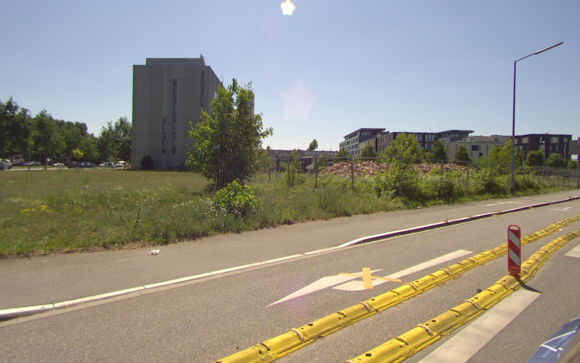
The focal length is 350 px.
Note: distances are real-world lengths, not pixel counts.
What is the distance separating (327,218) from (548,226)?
591 cm

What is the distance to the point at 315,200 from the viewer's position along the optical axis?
12164 mm

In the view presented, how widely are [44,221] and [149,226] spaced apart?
230cm

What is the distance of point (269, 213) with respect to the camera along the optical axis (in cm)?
899

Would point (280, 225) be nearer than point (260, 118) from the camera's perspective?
Yes

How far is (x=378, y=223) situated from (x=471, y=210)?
5.87 metres

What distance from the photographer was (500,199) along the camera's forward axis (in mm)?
19227

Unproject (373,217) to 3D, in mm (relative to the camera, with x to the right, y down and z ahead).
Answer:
(2546, 1040, 10971)

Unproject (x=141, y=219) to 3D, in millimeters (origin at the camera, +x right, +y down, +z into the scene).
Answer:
(-3375, 840, 7822)

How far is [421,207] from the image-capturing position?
14049mm

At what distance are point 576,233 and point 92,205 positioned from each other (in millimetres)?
12773

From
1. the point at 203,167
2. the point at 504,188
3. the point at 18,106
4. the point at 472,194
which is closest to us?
the point at 203,167

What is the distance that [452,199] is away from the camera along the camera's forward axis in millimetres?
16826

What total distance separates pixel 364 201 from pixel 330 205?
203 centimetres

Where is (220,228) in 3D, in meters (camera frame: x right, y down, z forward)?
(-1.59, 1.03, 7.97)

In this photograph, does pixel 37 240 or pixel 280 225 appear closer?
pixel 37 240

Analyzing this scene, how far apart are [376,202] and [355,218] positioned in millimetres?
3053

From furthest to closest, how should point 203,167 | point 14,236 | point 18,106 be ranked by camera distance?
point 18,106
point 203,167
point 14,236

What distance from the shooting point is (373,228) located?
8933mm

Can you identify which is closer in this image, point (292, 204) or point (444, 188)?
point (292, 204)

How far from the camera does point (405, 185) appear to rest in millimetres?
14667

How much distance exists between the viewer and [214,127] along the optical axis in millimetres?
16649

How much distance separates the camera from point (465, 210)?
13.7 m
